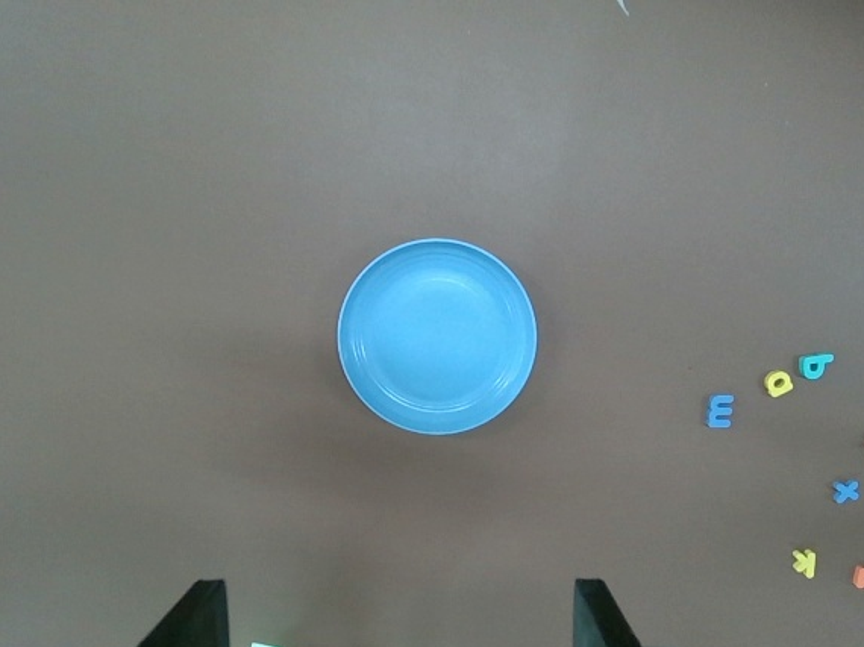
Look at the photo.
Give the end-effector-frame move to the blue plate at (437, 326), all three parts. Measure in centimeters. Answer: 1 to the right, 7 up, 44 forward
